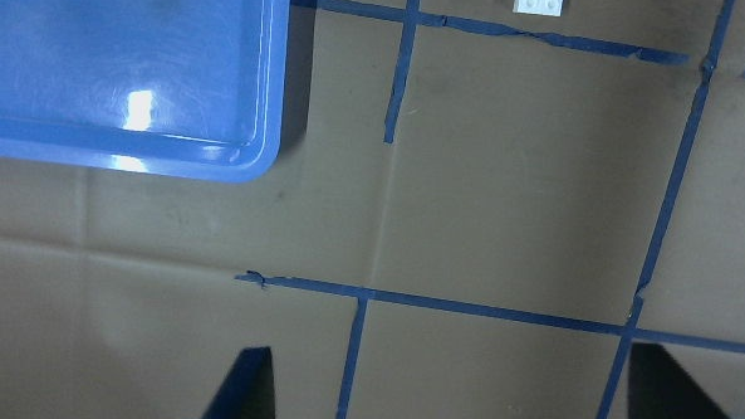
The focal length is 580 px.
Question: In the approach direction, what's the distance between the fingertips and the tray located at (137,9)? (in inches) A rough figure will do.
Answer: 12 inches ahead.

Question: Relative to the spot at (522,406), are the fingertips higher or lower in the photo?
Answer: In the photo, the fingertips appear higher than the spot at (522,406).

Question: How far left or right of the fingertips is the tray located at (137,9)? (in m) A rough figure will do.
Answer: From here, 0.22 meters to the left.

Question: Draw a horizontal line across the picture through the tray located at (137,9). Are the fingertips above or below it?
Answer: In the picture, the fingertips are below the tray located at (137,9).

